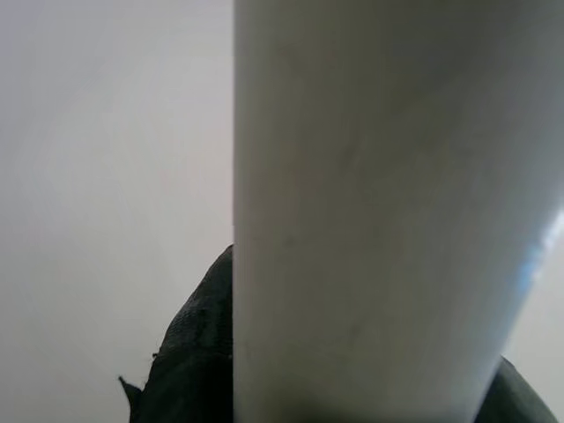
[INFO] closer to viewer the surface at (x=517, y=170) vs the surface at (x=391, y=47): the surface at (x=391, y=47)
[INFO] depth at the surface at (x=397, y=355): 58 millimeters
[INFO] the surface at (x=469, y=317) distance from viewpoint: 76 millimeters
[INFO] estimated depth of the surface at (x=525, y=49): 52 millimeters
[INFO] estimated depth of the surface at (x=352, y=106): 53 millimeters
